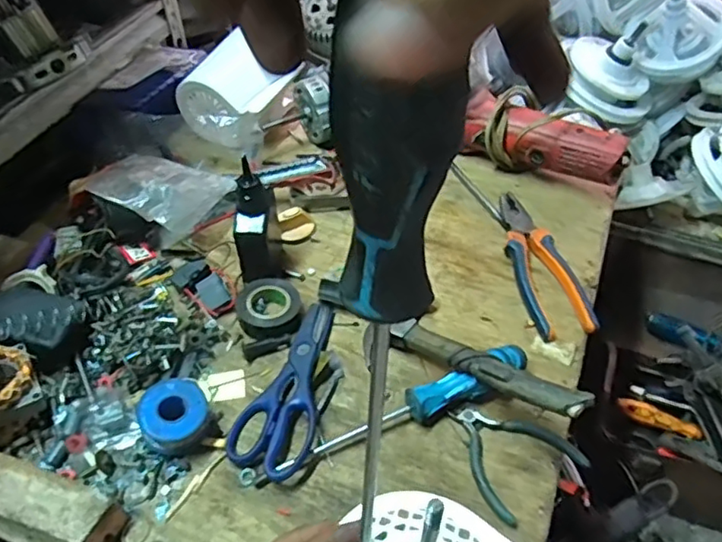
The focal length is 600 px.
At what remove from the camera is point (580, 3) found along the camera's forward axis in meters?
0.95

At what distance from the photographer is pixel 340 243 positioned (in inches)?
26.07

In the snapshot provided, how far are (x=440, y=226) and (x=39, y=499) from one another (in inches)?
17.72

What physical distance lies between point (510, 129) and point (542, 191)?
82mm

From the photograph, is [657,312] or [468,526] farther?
[657,312]

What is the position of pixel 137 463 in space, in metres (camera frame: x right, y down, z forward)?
(-0.183, 0.157, 0.496)

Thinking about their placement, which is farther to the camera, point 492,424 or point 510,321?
point 510,321

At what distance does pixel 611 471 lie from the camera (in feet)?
2.31

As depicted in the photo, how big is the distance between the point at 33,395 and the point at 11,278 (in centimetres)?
14.7

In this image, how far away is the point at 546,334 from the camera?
1.871 ft

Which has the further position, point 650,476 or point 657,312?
point 657,312

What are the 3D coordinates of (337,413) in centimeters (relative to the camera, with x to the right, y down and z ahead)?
(-2.0, 12.3, 52.6)

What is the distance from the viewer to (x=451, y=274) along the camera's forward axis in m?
0.62

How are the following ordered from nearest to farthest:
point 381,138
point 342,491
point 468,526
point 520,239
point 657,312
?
point 381,138
point 468,526
point 342,491
point 520,239
point 657,312

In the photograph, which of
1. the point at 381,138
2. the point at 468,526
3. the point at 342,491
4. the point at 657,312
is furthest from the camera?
the point at 657,312

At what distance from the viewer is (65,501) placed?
0.44 m

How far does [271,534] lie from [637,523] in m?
0.42

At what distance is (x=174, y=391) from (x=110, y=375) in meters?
0.09

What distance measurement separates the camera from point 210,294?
0.60 m

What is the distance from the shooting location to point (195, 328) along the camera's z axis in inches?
22.96

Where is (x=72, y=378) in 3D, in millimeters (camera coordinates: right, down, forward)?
(-259, 97, 545)

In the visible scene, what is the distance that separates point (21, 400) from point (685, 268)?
821 millimetres

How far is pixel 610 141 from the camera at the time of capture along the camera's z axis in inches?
26.07
